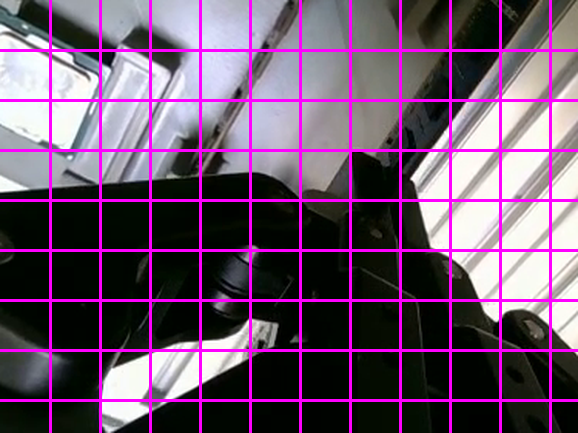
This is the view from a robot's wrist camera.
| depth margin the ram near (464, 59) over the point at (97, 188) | 4.4cm |
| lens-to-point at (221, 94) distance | 20.8cm |
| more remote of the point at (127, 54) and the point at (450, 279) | the point at (127, 54) |
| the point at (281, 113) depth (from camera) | 21.2cm |
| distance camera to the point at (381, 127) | 21.2cm |
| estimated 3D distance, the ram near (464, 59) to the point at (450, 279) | 5.5cm |
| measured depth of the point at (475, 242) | 23.8cm |
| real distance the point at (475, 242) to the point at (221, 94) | 11.4cm |
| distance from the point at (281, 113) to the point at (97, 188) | 12.3cm |
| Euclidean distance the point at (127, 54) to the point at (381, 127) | 8.6cm |
